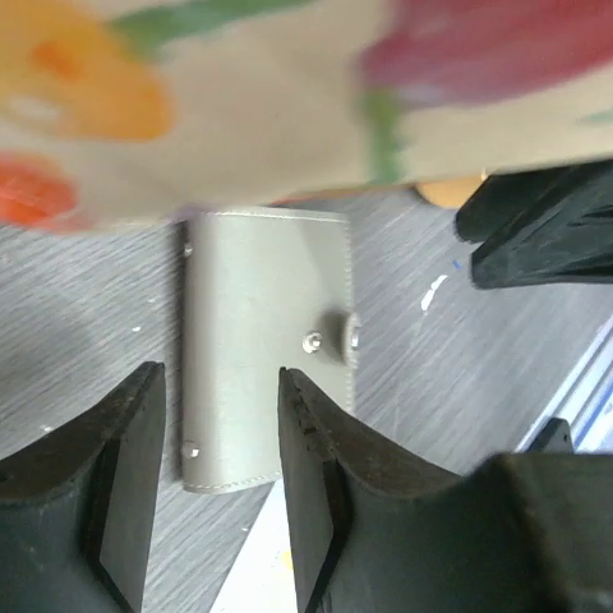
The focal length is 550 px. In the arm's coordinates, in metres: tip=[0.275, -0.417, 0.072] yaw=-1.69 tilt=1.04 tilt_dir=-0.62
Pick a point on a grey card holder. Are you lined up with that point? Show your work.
Grey card holder: pixel (267, 284)
Going straight down, the gripper lands at: (121, 359)
Gap right in the image: about 0.053 m
Gap up in the image: about 0.027 m
Image right, in the arm's axes = (cos(yaw), sin(yaw)) = (cos(-1.69), sin(-1.69)) = (-0.119, -0.993)
Image up, in the arm's axes = (-sin(yaw), cos(yaw)) = (0.993, -0.119)
Move = gap right * image right + gap up * image up = 0.053 * (-0.119, -0.993) + 0.027 * (0.993, -0.119) = (0.021, -0.056) m
New position = tip + move = (0.275, -0.417) + (0.021, -0.056) = (0.296, -0.473) m
Length of the move = sqrt(0.021^2 + (-0.056)^2) = 0.060 m
Lined up (within 0.02 m)? 0.060 >= 0.02, so no
